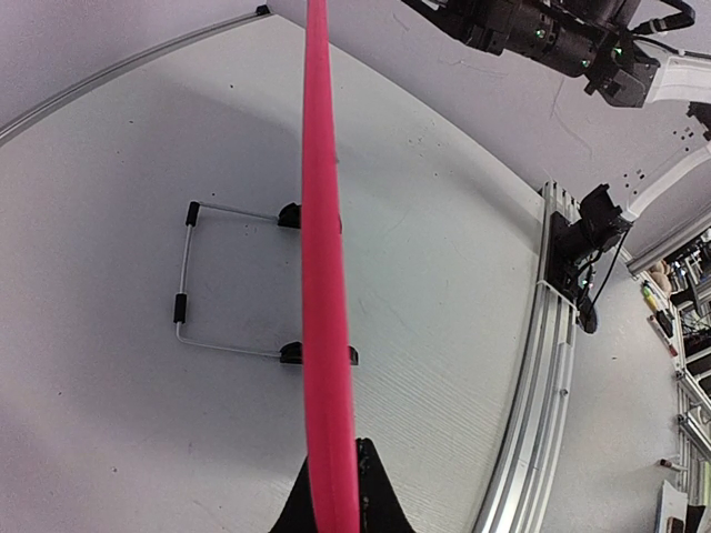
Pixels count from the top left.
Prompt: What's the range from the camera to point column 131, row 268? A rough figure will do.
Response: It's about 33 cm away.

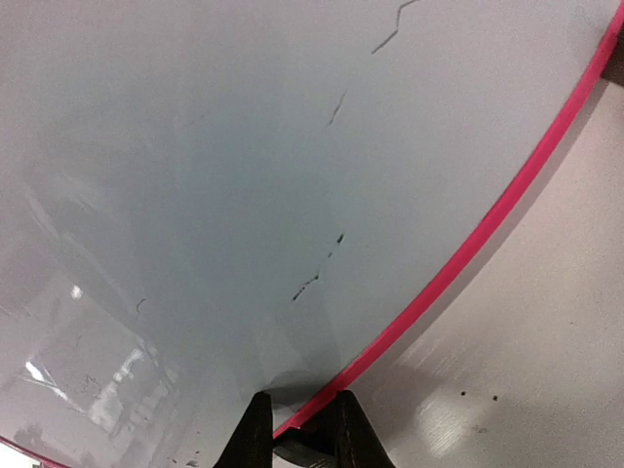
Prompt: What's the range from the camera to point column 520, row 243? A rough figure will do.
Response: It's about 8 cm away.

